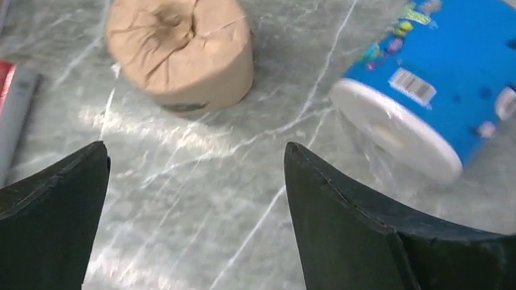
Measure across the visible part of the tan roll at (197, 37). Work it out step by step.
Actual span ≈ 9.9 cm
Edges: (118, 60), (247, 23)
Span in pixels = sqrt((247 - 118)^2 + (60 - 23)^2) = 134 px
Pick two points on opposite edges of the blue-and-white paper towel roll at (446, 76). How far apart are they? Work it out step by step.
Actual span ≈ 9.4 cm
Edges: (391, 29), (500, 122)
Span in pixels = sqrt((500 - 391)^2 + (122 - 29)^2) = 143 px
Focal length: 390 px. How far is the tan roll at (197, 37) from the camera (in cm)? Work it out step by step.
Distance = focal length * actual span / span in pixels = 390 * 9.9 / 134 = 28.8 cm
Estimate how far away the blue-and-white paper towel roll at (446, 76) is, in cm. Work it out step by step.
Distance = focal length * actual span / span in pixels = 390 * 9.4 / 143 = 25.6 cm
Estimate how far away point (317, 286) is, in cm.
10.5
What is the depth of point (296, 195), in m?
0.129
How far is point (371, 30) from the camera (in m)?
0.373
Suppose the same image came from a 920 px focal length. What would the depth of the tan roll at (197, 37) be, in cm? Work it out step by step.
Distance = focal length * actual span / span in pixels = 920 * 9.9 / 134 = 68.0 cm
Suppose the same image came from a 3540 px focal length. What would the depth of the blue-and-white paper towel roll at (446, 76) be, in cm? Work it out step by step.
Distance = focal length * actual span / span in pixels = 3540 * 9.4 / 143 = 232.7 cm
